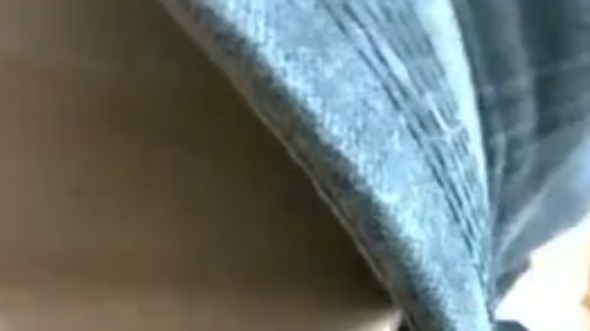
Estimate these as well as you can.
From the camera, how far is the point at (37, 163) (cm)?
Answer: Its depth is about 12.9cm.
Which of the point at (584, 284) or the point at (100, 257) is the shorter distance from the camera?
Answer: Going with the point at (100, 257).
Is it the point at (104, 224) or the point at (262, 194) that's farther from the camera?
Answer: The point at (262, 194) is further.
